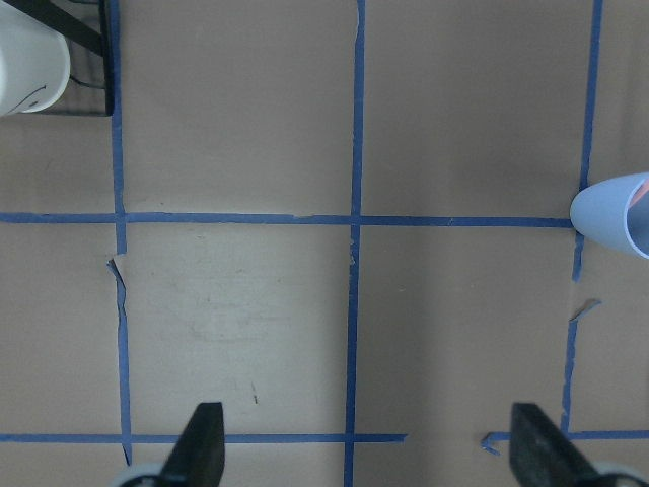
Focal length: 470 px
[request] At what distance from the camera does the point at [29, 428] appear? (Unit: cm) Tell me briefly.
[reply] The estimated depth of the point at [29, 428] from the camera is 50.0 cm.
[request] Depth to the point at [71, 155], please. (Unit: cm) Tell me briefly.
[reply] The distance between the lens and the point at [71, 155] is 47.0 cm.
[request] Tell me how far into the scene the point at [184, 288] sits, measured from the camera. (Unit: cm) Tell me briefly.
[reply] The range from the camera to the point at [184, 288] is 49.0 cm.
[request] The point at [71, 155] is how far from the point at [184, 288]? (Unit: cm) Tell me briefly.
[reply] Straight-line distance, the point at [184, 288] to the point at [71, 155]: 17.3 cm.
[request] Q: distance between the point at [389, 310] and the point at [426, 262]? (Unit: cm) Tell me briefly.
[reply] The 3D distance between the point at [389, 310] and the point at [426, 262] comes to 6.5 cm.
